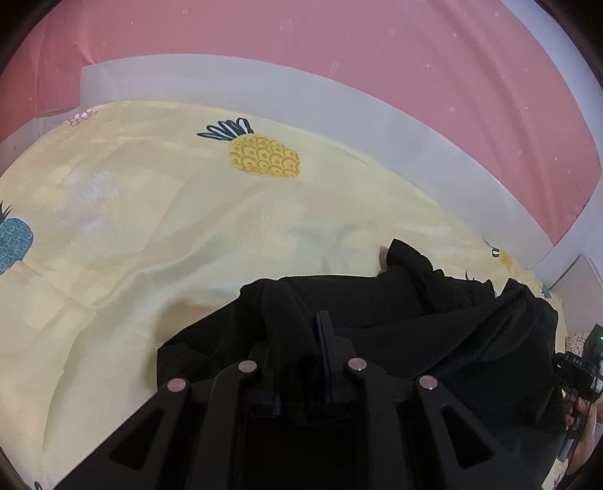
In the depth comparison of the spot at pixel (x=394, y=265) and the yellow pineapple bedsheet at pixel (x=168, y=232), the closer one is the yellow pineapple bedsheet at pixel (x=168, y=232).
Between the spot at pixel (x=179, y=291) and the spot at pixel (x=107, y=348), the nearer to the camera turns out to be the spot at pixel (x=107, y=348).
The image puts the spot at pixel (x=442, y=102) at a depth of 330 millimetres.
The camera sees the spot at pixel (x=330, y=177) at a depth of 353 millimetres.
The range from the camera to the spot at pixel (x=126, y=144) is 251 millimetres.
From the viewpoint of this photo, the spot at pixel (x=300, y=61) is 319 millimetres away.
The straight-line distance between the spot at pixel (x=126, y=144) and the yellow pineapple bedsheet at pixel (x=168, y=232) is 197 millimetres.
